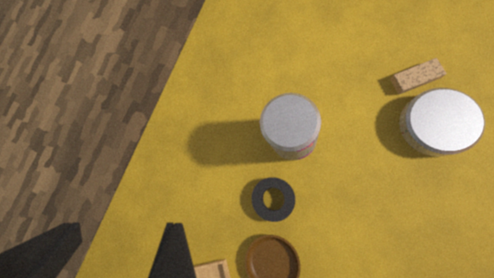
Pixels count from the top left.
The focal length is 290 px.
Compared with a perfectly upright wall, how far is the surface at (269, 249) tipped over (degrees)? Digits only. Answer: 90
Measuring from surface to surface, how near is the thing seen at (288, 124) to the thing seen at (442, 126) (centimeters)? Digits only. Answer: 10.9
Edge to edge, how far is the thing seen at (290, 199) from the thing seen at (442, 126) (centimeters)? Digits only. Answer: 16.4
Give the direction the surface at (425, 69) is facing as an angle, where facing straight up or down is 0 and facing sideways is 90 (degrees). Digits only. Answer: 0
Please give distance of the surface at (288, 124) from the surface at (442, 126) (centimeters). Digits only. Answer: 20.1
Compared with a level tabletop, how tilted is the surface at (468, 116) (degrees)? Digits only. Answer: 0
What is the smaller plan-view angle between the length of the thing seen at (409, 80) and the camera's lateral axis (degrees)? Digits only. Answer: 20
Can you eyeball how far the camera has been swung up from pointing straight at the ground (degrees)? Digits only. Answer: 14
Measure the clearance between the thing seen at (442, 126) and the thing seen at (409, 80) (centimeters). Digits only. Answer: 1.3
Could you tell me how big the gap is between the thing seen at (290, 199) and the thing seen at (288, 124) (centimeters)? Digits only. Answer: 3.0
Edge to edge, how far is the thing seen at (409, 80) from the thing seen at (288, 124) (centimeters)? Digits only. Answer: 12.4
